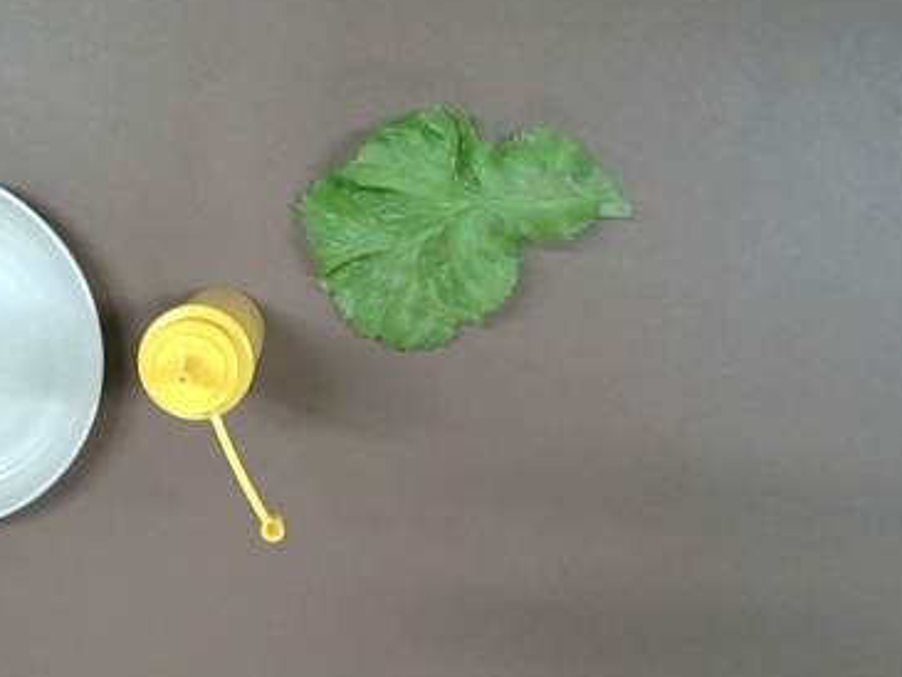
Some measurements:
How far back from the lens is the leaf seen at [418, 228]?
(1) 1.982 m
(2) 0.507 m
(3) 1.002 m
(2) 0.507 m
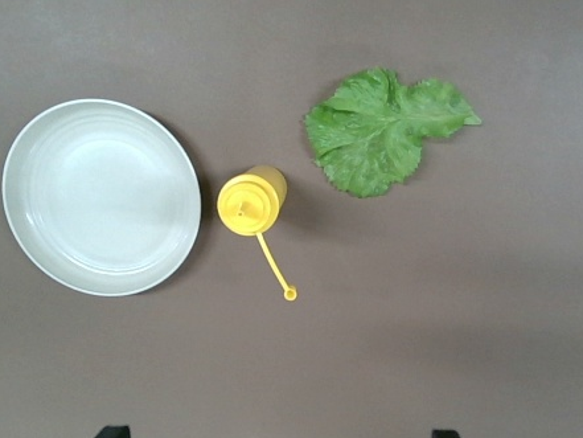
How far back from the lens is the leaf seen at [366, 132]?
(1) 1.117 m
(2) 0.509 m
(2) 0.509 m
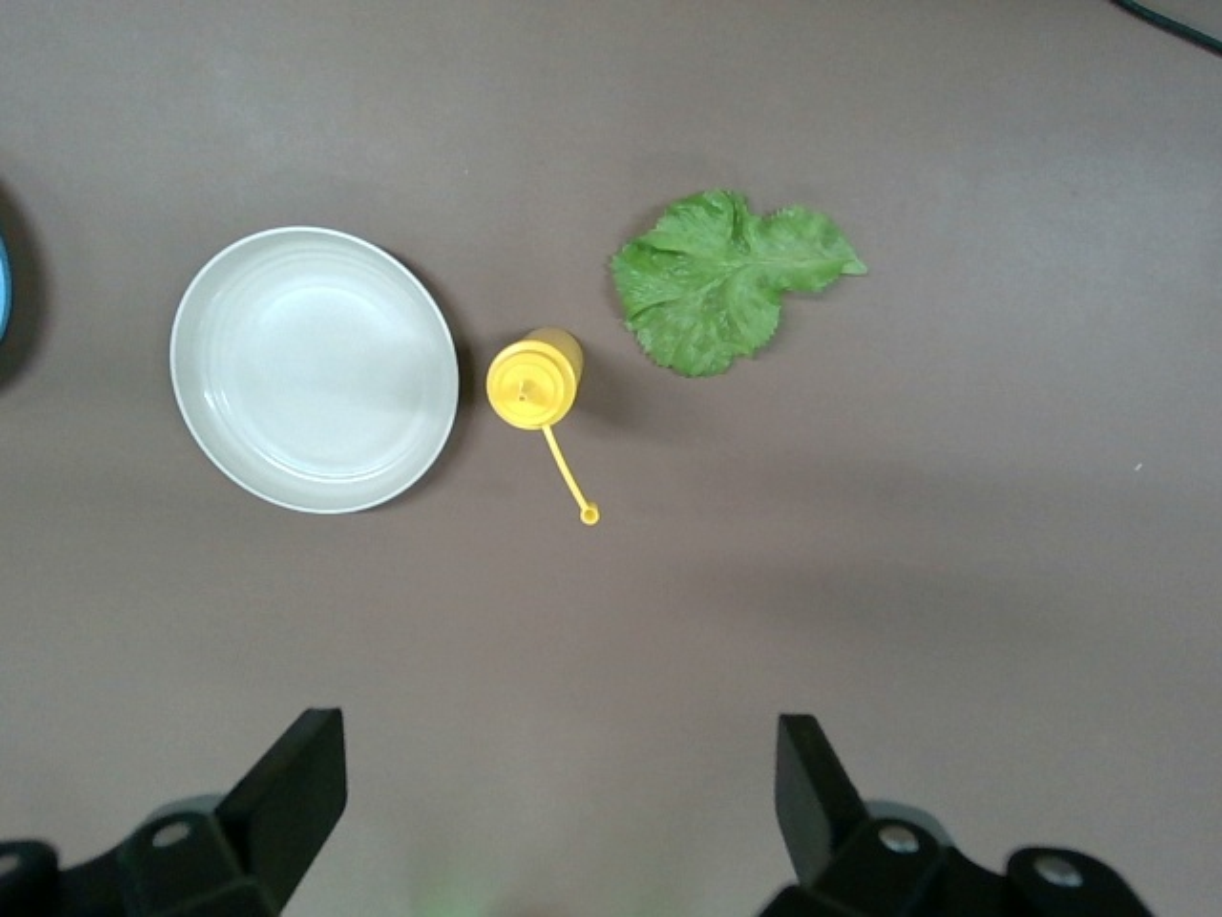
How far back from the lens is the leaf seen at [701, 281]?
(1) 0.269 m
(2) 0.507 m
(2) 0.507 m
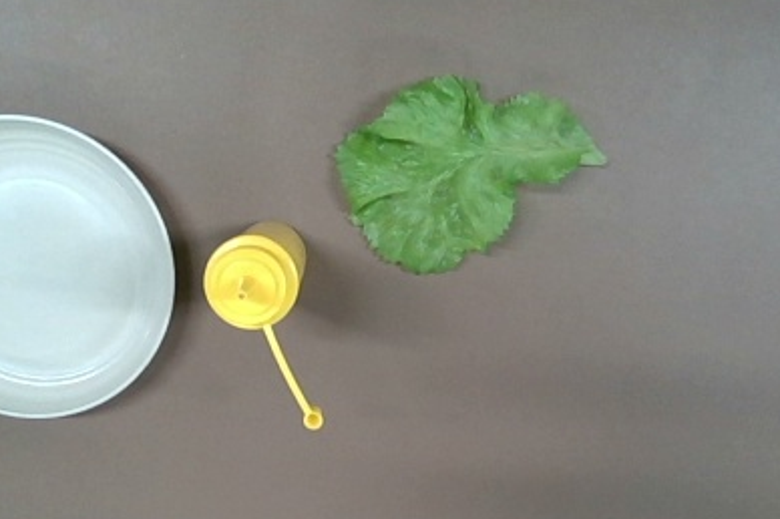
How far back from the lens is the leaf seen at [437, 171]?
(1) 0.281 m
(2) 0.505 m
(2) 0.505 m
